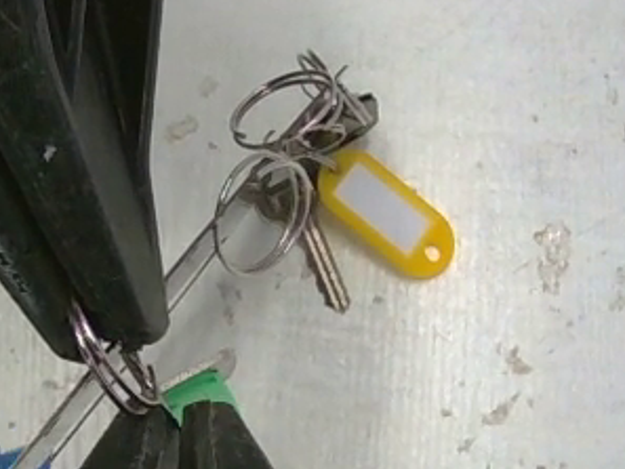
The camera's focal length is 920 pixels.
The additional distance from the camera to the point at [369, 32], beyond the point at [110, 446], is 8 inches.
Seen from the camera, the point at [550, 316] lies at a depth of 11 inches.
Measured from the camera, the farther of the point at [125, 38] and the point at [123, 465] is the point at [125, 38].
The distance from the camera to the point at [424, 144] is 12 inches.
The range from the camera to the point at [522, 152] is 12 inches.
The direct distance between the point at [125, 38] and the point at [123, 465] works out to 3 inches.
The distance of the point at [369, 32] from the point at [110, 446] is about 9 inches.
